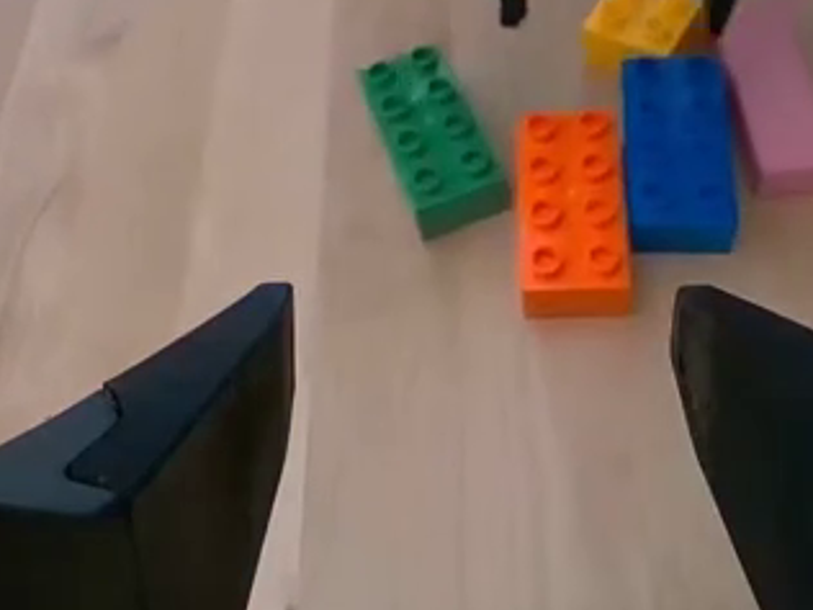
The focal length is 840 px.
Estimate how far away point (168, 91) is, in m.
0.33
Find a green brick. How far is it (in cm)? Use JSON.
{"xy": [443, 160], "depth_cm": 27.1}
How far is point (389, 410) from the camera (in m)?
0.25
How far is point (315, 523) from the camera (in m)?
0.23
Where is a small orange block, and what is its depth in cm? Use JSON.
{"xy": [569, 173], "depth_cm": 25.9}
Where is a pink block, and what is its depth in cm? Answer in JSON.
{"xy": [793, 147], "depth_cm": 25.7}
